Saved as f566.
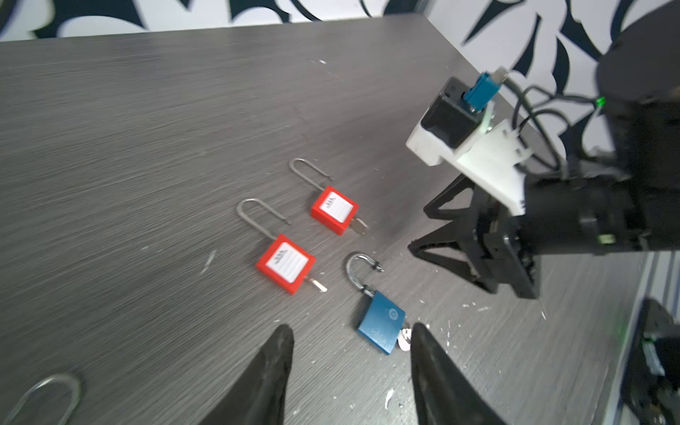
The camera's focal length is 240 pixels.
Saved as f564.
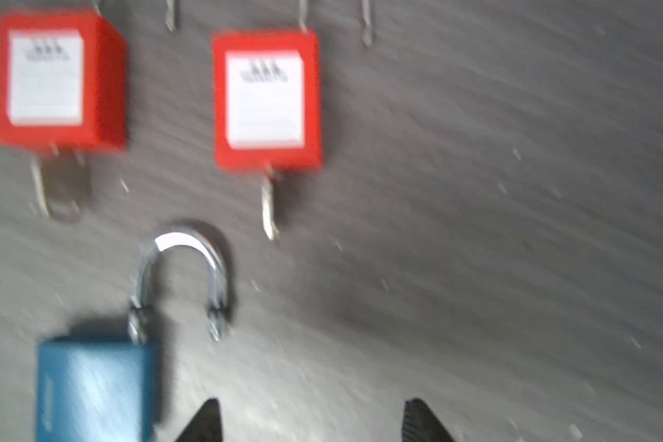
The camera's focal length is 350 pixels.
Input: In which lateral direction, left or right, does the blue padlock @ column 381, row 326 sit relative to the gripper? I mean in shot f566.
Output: right
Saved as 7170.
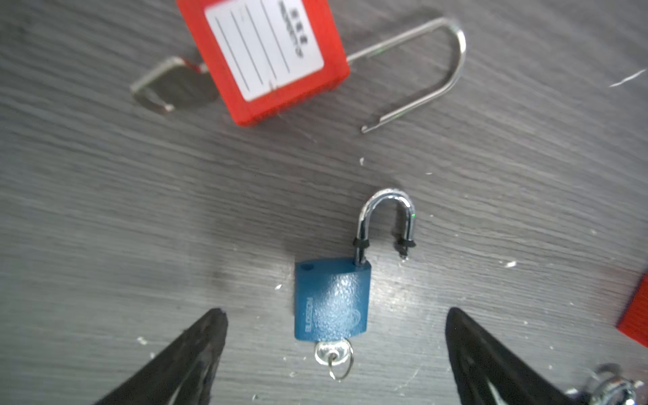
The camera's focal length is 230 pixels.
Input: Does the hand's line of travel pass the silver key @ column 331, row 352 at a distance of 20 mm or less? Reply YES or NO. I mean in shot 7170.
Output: NO
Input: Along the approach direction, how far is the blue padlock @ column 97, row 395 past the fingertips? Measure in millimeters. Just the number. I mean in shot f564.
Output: 30
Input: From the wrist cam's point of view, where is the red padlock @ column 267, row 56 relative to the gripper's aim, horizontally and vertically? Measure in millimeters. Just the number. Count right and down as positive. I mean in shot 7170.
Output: (-21, -92)
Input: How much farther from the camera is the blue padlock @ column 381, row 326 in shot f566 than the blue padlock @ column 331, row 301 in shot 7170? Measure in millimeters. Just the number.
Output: 132
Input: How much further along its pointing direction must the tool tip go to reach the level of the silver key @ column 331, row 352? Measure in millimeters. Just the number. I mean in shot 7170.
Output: 17
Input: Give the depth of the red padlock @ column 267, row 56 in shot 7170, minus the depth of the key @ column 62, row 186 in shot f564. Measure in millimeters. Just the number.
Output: -73
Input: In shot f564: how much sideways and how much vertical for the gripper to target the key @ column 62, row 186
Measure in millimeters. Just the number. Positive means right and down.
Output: (-104, -31)
